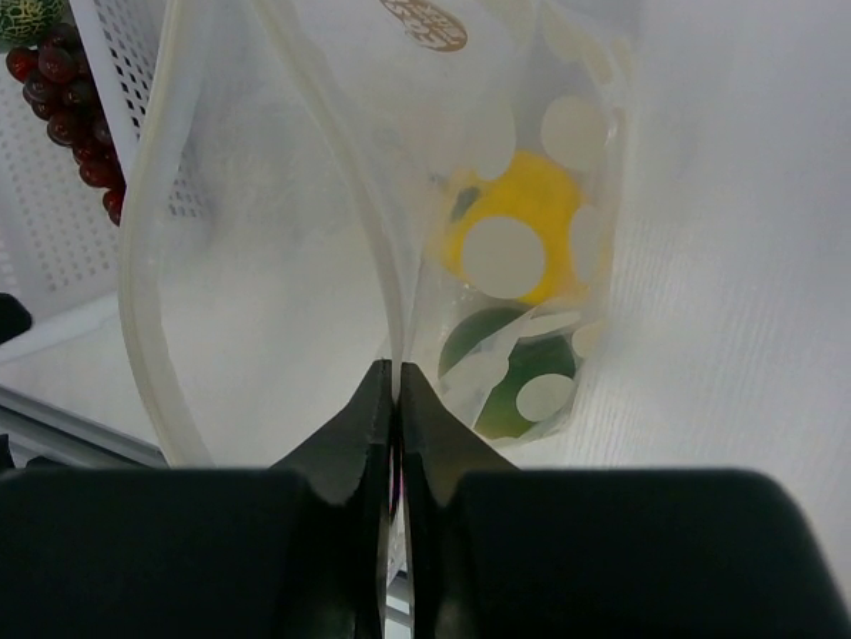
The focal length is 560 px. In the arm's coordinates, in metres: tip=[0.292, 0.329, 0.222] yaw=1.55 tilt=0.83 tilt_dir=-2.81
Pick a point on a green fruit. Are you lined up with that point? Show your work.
Green fruit: at (0, 0)
Going straight down, the gripper lands at: (518, 299)
Gap right in the picture ~ -0.303 m
Gap up in the picture ~ 0.187 m
Picture right, in the arm's axes = (cos(yaw), sin(yaw)) = (cos(1.55), sin(1.55)) = (0.021, 1.000)
Picture up, in the arm's axes = (-sin(yaw), cos(yaw)) = (-1.000, 0.021)
Move = gap right * picture right + gap up * picture up = -0.303 * (0.021, 1.000) + 0.187 * (-1.000, 0.021) = (-0.193, -0.299) m
Goal = tip + move = (0.292, 0.329) + (-0.193, -0.299) = (0.099, 0.030) m
Length of the move = sqrt((-0.193)**2 + (-0.299)**2) = 0.356 m
Lined up (within 0.02 m)? 0.356 >= 0.02, so no
